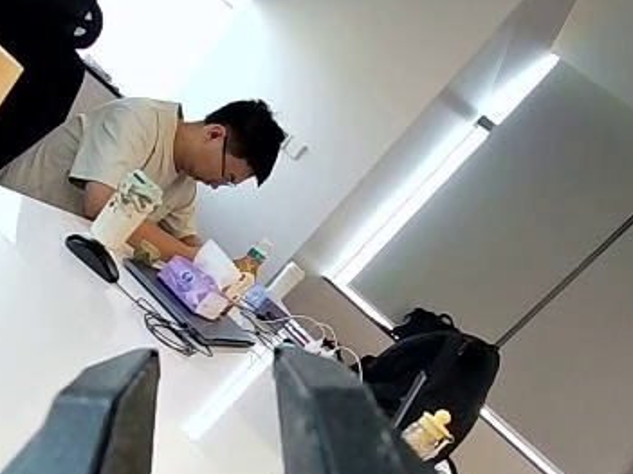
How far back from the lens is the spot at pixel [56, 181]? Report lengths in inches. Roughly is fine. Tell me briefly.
The depth of the spot at pixel [56, 181] is 47 inches.
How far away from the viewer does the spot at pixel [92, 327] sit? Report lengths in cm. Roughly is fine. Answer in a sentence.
From the viewpoint of this photo, the spot at pixel [92, 327] is 66 centimeters away.
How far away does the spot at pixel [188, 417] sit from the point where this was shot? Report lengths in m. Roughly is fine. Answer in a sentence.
The z-distance from the camera to the spot at pixel [188, 417] is 0.65 meters.
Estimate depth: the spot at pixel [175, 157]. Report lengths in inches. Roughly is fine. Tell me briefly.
The depth of the spot at pixel [175, 157] is 53 inches.
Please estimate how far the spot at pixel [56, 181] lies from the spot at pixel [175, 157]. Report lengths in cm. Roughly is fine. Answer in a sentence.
The estimated distance from the spot at pixel [175, 157] to the spot at pixel [56, 181] is 29 centimeters.
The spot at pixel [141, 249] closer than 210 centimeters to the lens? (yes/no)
Yes.
